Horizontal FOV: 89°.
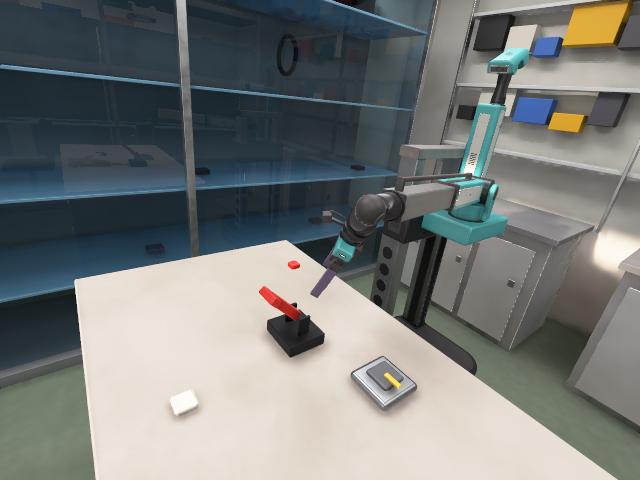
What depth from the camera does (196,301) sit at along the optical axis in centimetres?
109.8

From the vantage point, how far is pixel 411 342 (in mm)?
1015

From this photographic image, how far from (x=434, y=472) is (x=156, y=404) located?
0.612 metres

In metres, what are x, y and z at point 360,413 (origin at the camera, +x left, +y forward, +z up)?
(-0.095, 0.764, -0.407)

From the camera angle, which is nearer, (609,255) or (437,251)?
(437,251)

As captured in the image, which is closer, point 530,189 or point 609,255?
point 609,255

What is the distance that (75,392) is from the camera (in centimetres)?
168.8

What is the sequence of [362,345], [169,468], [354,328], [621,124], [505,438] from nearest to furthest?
1. [169,468]
2. [505,438]
3. [362,345]
4. [354,328]
5. [621,124]

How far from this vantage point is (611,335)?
1.785m

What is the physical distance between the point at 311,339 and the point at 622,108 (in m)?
2.657

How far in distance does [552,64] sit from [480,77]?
0.563 meters

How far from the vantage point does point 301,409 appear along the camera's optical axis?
75.8 cm

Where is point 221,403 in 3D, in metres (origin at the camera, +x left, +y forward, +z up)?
(0.227, 0.752, -0.378)

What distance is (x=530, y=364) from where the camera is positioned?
2.229 m

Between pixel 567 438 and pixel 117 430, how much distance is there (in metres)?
2.135

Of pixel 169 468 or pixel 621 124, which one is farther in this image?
pixel 621 124

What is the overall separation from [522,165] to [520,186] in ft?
0.580

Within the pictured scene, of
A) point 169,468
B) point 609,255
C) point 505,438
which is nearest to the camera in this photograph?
point 169,468

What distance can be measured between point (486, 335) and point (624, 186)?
1411 mm

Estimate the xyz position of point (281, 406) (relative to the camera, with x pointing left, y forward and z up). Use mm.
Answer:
(90, 760, -389)

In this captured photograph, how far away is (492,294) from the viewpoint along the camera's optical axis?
7.494ft

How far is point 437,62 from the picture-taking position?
3.230 meters

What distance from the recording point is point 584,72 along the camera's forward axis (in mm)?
2350
